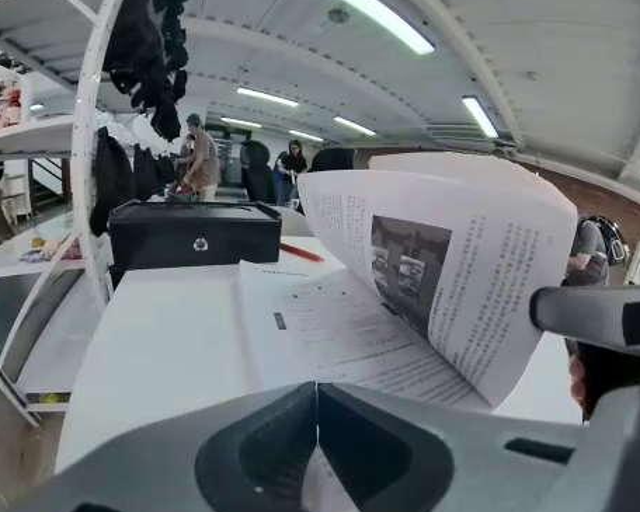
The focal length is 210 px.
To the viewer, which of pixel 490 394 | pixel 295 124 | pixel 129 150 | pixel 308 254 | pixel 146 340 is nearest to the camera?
pixel 490 394

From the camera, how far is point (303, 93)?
3688 mm

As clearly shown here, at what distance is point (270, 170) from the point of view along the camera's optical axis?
1.296 meters

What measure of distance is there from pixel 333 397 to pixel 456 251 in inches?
4.31

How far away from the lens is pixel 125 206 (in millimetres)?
249

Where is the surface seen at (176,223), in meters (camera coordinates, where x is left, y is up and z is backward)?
(0.182, 0.045, -0.238)

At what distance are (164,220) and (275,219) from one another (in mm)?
155

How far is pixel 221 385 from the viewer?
0.389 ft

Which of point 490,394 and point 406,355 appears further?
point 406,355

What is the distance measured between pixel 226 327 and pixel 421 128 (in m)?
5.098

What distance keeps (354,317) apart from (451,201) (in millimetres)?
139

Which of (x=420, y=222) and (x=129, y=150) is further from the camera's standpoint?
(x=129, y=150)

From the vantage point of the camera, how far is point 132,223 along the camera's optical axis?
0.684 ft

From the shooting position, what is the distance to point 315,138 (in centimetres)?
495.5

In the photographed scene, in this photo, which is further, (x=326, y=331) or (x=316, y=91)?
(x=316, y=91)

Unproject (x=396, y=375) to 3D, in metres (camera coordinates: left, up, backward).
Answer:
(-0.059, -0.090, -0.142)

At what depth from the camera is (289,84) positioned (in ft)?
11.164

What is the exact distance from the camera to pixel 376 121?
4.302 metres

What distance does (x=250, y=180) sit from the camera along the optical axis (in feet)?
4.594

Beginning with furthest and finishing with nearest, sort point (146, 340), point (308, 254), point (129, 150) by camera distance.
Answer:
point (129, 150)
point (308, 254)
point (146, 340)

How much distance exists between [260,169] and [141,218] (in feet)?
4.021

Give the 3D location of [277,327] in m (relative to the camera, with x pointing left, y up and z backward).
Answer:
(0.036, -0.061, -0.170)

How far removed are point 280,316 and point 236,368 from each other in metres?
0.063
